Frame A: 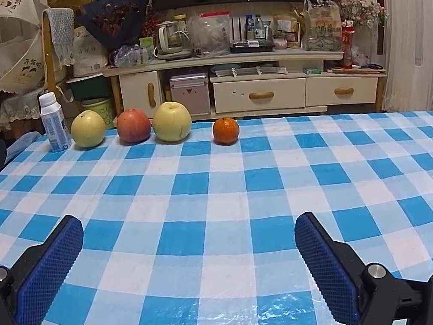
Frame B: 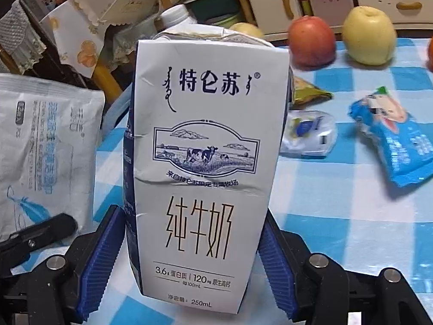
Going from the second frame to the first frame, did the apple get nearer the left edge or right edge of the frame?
left edge
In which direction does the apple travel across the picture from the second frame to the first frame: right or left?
left
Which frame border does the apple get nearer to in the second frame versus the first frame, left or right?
right
